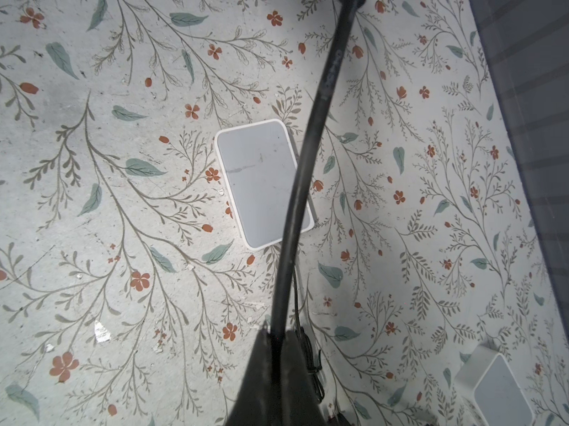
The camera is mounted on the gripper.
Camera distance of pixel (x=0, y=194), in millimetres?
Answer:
The depth is 169 millimetres.
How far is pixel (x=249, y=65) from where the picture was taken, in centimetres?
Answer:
It's roughly 24.1 centimetres from the lens.
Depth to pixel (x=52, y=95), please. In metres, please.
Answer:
Its depth is about 0.183 metres.
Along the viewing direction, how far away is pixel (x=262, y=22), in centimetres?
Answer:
Estimated at 24.8 centimetres.
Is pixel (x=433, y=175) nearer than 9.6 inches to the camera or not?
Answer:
no
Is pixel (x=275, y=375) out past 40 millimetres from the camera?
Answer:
yes
